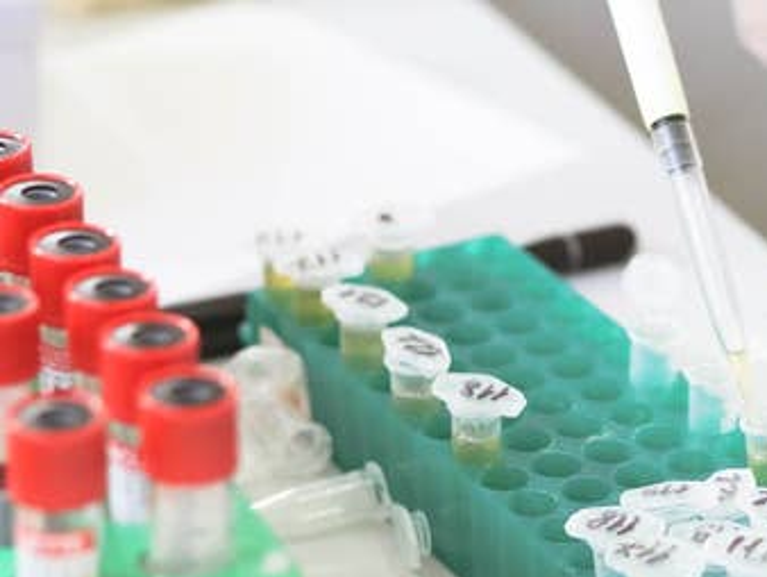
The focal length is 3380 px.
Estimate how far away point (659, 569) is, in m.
0.660
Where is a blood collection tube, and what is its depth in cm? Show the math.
Pixel: (123, 389)
Edges: (114, 521), (150, 312)
Span in the image = sqrt((150 - 114)**2 + (521 - 312)**2) = 212 px
Real span ~ 3.7 cm
Depth = focal length * real span / span in the image = 3380 * 3.7 / 212 = 59.0 cm
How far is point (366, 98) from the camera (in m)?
0.959
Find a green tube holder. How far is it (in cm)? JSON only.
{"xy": [593, 469], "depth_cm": 71.3}
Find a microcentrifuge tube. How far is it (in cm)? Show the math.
Pixel: (327, 505)
Edges: (264, 519), (386, 489)
Span in the image = sqrt((386 - 264)**2 + (519 - 489)**2) = 126 px
Real span ~ 2.8 cm
Depth = focal length * real span / span in the image = 3380 * 2.8 / 126 = 75.1 cm
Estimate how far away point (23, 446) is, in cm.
57.1
